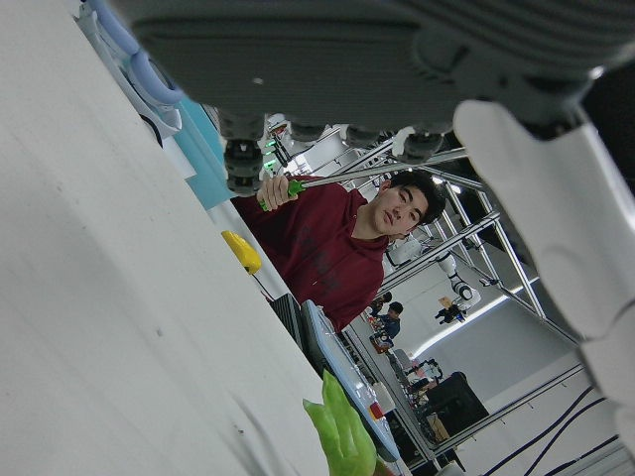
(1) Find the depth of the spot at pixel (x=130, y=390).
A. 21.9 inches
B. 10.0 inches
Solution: B
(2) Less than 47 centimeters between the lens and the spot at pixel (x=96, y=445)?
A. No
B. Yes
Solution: B
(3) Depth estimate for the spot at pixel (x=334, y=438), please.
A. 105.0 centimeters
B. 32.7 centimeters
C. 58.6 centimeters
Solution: B
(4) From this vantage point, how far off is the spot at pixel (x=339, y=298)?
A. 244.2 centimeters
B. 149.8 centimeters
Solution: B
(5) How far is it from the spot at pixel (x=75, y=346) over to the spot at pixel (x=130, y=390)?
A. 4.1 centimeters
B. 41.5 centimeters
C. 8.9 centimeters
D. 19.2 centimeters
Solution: A
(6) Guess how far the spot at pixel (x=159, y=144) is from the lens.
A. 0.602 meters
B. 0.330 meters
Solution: A
